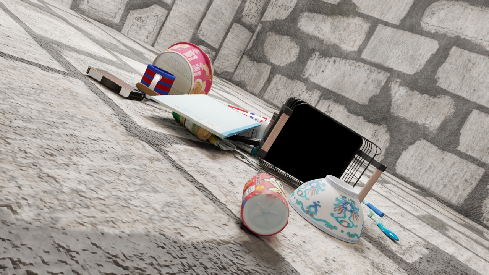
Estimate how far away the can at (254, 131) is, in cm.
94.9
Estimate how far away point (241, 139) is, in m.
0.845
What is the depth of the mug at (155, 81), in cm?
87.8
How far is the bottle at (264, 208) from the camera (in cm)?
49.1
